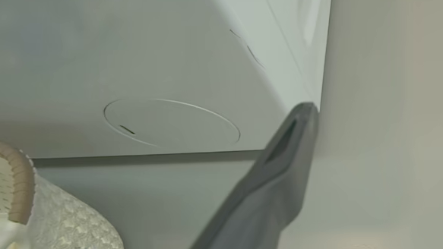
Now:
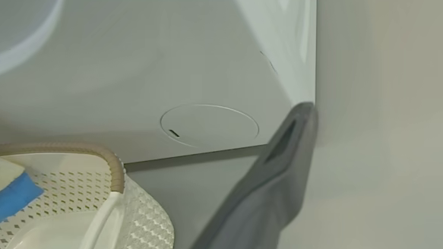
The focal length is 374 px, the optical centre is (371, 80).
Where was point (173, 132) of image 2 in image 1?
[125, 128]
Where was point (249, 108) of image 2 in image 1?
[225, 109]
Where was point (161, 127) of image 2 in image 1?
[106, 120]
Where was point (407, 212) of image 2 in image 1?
out of view
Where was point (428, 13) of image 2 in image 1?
out of view
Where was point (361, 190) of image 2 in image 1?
[371, 224]
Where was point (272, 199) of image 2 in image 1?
on the gripper
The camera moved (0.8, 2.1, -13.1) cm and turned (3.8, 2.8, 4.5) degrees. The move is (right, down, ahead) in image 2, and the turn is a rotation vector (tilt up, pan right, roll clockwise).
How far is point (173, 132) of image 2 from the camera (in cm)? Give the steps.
In image 1: (125, 128)
Lens distortion: small
Without the rotation = (125, 128) rotated by (-3.8, -2.8, -4.5) degrees = (100, 176)
Shift in x = 100 - 173 = -73 px
Pixels from centre = 100 - 371 = -271 px
Depth = (focal length * move right - pixels from centre * move ahead) / shift = (374 * 0.8 - (-271) * (-13.1)) / (-73) = (299.2 - 3550.1) / (-73) = -3250.9 / (-73) = 44.5 cm
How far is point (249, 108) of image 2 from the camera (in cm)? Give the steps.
In image 1: (225, 109)
Lens distortion: small
Without the rotation = (225, 109) rotated by (-3.8, -2.8, -4.5) degrees = (206, 147)
Shift in x = 206 - 249 = -43 px
Pixels from centre = 206 - 371 = -165 px
Depth = (focal length * move right - pixels from centre * move ahead) / shift = (374 * 0.8 - (-165) * (-13.1)) / (-43) = (299.2 - 2161.5) / (-43) = -1862.3 / (-43) = 43.3 cm
